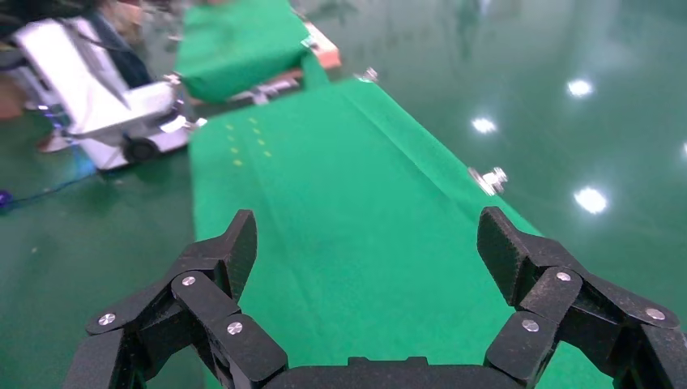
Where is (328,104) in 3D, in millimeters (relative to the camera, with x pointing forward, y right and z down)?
(971, -48, -257)

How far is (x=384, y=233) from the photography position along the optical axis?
630mm

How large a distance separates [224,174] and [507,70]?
168.6cm

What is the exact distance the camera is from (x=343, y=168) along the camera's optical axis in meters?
0.775

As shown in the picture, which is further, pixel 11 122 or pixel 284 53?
pixel 11 122

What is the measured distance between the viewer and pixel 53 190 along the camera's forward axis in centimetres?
175.8

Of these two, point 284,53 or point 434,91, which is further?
point 434,91

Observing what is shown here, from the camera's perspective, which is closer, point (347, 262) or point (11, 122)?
point (347, 262)

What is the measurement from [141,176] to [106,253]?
46.2 centimetres

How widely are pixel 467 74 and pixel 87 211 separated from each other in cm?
202.3

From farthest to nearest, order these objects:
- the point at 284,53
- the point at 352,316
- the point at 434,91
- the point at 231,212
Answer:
the point at 434,91 > the point at 284,53 > the point at 231,212 > the point at 352,316

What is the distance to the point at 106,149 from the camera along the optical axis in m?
1.722

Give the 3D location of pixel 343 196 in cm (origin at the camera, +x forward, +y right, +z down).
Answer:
(71.4, -0.6, -0.4)

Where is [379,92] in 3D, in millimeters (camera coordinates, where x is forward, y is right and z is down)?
(963, 92, -288)

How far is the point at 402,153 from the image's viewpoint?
775 mm

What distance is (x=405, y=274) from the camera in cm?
56.8

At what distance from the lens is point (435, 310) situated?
517mm

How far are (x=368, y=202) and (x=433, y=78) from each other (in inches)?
60.65

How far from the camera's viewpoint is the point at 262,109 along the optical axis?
1.021 m

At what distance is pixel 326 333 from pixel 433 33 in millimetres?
2409

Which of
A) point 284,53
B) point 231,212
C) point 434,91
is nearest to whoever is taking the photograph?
point 231,212

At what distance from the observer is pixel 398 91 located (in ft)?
6.430

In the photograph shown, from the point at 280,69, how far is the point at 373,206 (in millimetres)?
918
